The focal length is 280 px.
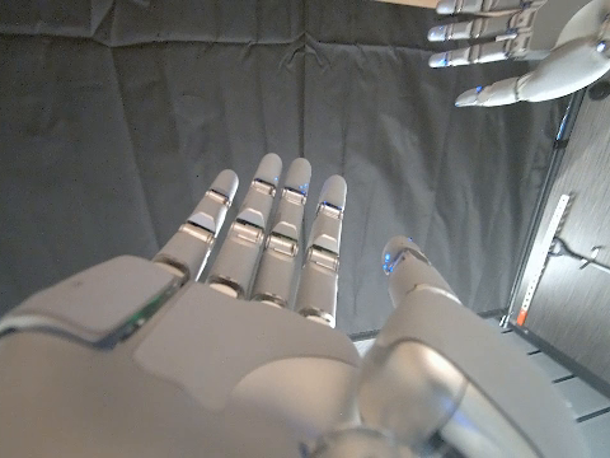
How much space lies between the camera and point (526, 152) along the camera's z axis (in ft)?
2.926

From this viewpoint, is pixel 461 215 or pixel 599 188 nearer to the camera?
pixel 461 215

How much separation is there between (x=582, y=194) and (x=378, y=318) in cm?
171.8

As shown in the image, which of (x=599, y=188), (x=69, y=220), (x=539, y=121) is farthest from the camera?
(x=599, y=188)

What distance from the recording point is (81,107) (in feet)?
1.781

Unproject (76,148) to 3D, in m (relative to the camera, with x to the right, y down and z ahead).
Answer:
(-0.467, -0.152, 0.559)

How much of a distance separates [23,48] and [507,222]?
1.284m

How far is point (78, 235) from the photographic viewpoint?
60.9 centimetres

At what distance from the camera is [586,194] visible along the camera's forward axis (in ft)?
5.807

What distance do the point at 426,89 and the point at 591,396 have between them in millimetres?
2078

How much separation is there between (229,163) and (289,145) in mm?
149

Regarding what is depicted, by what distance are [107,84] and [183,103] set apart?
14.1 cm

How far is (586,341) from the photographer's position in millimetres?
1781

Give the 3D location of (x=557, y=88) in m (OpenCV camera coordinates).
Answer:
(0.251, -0.129, 0.300)

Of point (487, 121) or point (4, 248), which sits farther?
point (487, 121)

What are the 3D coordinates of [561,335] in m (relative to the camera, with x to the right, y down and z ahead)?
(1.654, 0.639, 1.896)

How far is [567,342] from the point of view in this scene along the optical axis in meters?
1.869

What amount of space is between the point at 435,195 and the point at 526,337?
1912mm

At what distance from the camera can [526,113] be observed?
85.0cm

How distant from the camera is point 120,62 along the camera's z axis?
0.543 m

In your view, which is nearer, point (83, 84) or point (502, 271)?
point (83, 84)

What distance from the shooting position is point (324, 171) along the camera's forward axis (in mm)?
733

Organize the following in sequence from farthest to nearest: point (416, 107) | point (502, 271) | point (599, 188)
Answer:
point (599, 188) → point (502, 271) → point (416, 107)
